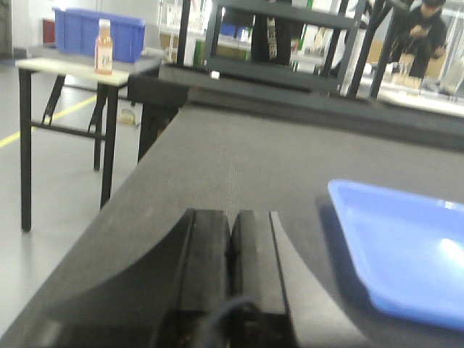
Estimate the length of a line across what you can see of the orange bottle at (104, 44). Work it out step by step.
Actual size: about 18.5 cm
Edges: (104, 19), (104, 74)
Apparent size = 74 - 19 = 55 px
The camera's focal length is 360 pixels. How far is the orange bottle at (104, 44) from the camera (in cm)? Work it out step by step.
Depth = focal length * actual size / apparent size = 360 * 18.5 / 55 = 121.1 cm
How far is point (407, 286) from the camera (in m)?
0.363
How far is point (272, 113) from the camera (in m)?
0.989
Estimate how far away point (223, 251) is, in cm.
9.3
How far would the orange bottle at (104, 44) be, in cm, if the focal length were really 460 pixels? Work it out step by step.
Depth = focal length * actual size / apparent size = 460 * 18.5 / 55 = 154.7 cm
